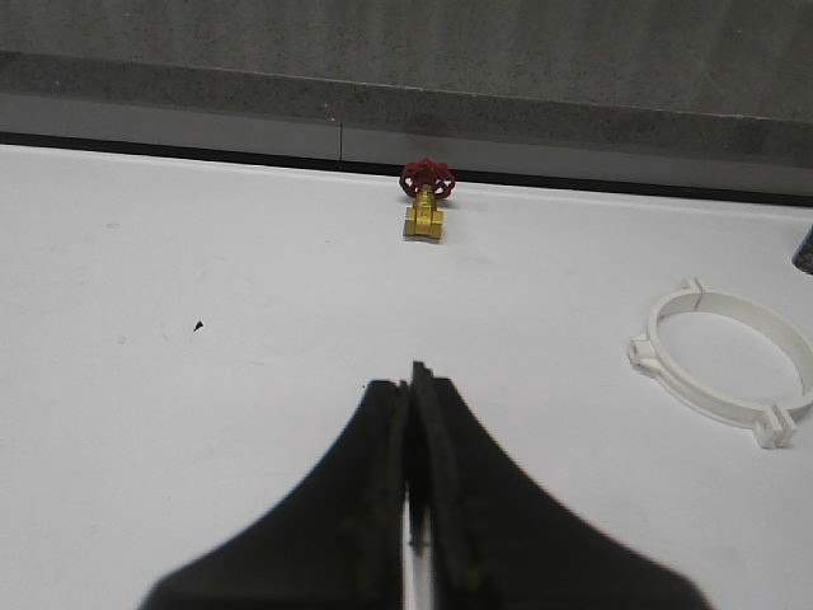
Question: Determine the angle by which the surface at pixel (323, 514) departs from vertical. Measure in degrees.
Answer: 53°

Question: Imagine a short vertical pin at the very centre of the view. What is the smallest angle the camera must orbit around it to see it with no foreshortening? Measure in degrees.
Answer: 43°

